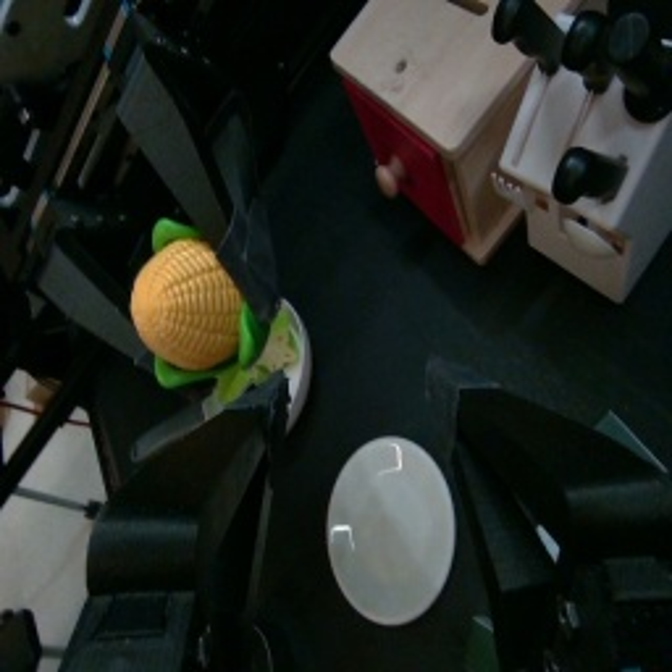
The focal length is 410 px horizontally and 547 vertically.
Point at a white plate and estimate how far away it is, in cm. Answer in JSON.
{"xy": [389, 526], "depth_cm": 30.3}
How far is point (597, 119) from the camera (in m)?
0.20
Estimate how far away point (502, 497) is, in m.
0.11
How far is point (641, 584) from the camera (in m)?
0.07
